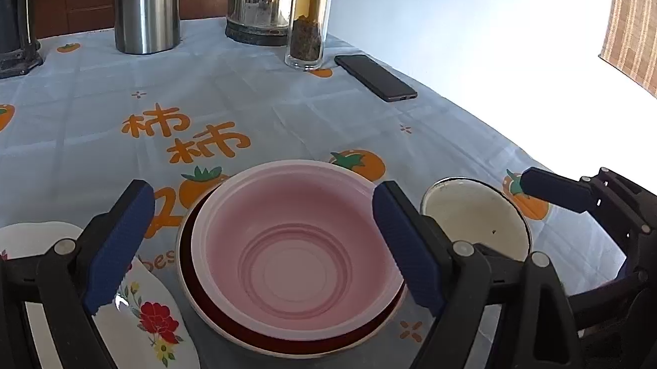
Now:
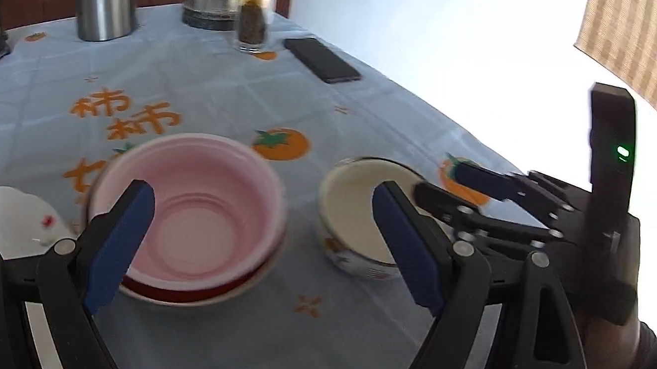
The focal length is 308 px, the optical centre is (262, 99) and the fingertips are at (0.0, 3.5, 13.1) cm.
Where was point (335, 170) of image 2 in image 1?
[429, 192]
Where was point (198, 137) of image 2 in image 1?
[300, 164]
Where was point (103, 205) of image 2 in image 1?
[198, 242]
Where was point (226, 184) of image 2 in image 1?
[327, 213]
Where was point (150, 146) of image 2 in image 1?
[248, 175]
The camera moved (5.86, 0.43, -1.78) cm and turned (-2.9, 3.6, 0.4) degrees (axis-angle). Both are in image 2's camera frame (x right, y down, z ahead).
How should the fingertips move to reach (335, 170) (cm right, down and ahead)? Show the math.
Same point in image 1: (429, 192)
Lens distortion: too large to triangulate
Depth ≈ 23.2 cm
Right of the camera ≈ 5.7 cm
Down from the camera ≈ 5.5 cm
From the fingertips = (right, down, depth) − fingertips = (5.7, 5.5, 23.2) − (0.0, 3.5, 13.1) = (5.7, 2.0, 10.1) cm
If I closed now, would that point be between the fingertips? no
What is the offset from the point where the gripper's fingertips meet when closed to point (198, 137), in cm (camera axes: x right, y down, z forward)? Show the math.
Same point in image 1: (300, 164)
Lens distortion: small
With the camera's turn undone = (300, 164) rotated by (2.9, -3.6, -0.4) degrees = (281, 147)
Parallax in x = 281 − 198 = 83 px
Pixels from centre = 281 − 262 = 19 px
Depth = (focal length × move right − pixels from centre × move ahead) / parallax = (308 × 5.86 − 19 × (-1.78)) / 83 = (1804.88 − (-33.82)) / 83 = 1838.7 / 83 = 22.2 cm
Right of the camera = (x − centre x) × depth / focal length = (198 − 262) × 22.2 / 308 = -4.6 cm
Down from the camera = (y − centre y) × depth / focal length = (137 − 99) × 22.2 / 308 = 2.7 cm
From the fingertips = (right, down, depth) − fingertips = (-4.6, 2.7, 22.2) − (0.0, 3.5, 13.1) = (-4.6, -0.8, 9.1) cm
If I closed now, would that point be between the fingertips? no
